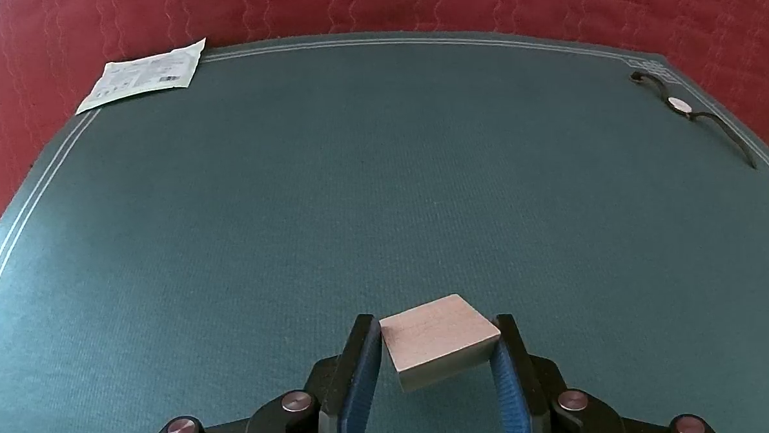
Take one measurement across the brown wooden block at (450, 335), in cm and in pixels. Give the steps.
Actual size ≈ 2.9 cm
Edges: (390, 356), (490, 322)
Size in pixels = √((490 - 390)² + (356 - 322)²) = 106 px
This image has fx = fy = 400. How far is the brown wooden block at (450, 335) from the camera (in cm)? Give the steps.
Depth = focal length · actual size / size in pixels = 400 · 2.9 / 106 = 10.9 cm
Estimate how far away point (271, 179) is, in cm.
22.8
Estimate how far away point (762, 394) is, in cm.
14.4
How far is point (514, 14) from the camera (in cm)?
43.9
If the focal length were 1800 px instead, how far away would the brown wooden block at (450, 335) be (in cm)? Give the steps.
Depth = focal length · actual size / size in pixels = 1800 · 2.9 / 106 = 49.2 cm
